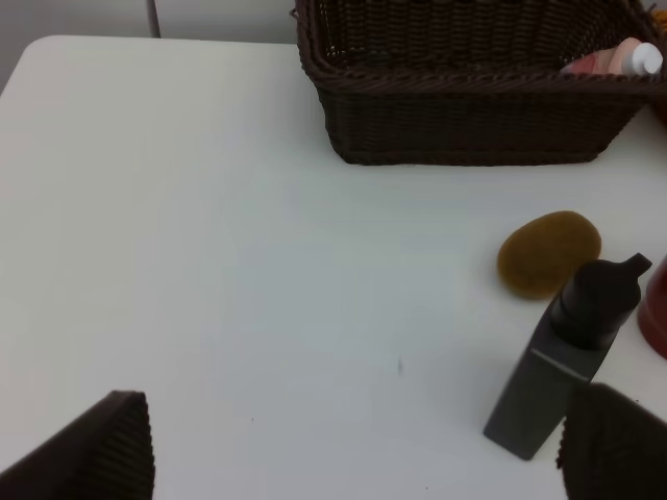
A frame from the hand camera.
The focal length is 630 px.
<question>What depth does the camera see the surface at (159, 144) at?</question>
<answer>618 millimetres</answer>
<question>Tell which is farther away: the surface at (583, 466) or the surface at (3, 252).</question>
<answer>The surface at (3, 252)</answer>
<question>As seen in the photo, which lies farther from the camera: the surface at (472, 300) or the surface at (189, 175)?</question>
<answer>The surface at (189, 175)</answer>
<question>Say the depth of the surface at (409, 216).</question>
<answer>569 millimetres</answer>
